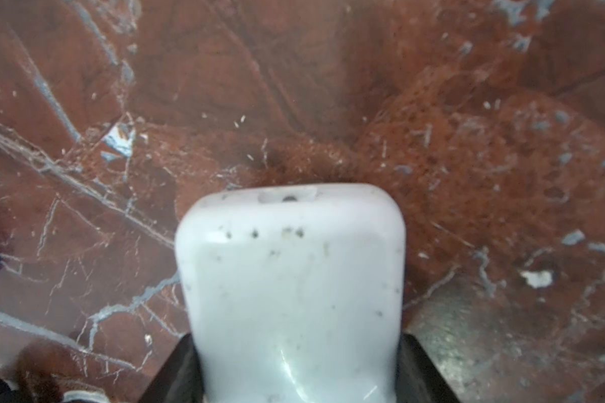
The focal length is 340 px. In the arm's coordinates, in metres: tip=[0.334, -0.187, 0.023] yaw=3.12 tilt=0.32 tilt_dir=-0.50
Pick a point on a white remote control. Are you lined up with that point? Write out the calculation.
White remote control: at (293, 280)
Where the gripper would land: (300, 358)
Offset right in the picture ≈ 0.001 m
Offset up in the picture ≈ 0.031 m
Picture right, in the arm's axes = (cos(yaw), sin(yaw)) = (cos(3.12), sin(3.12)) = (-1.000, 0.022)
Picture up, in the arm's axes = (-sin(yaw), cos(yaw)) = (-0.022, -1.000)
Move = offset right · picture right + offset up · picture up = 0.001 · (-1.000, 0.022) + 0.031 · (-0.022, -1.000) = (-0.002, -0.031) m
New position = tip + move = (0.334, -0.187) + (-0.002, -0.031) = (0.332, -0.218) m
Distance to move = √((-0.002)² + (-0.031)²) = 0.031 m
Lined up (within 0.02 m)? 0.031 ≥ 0.02, so no
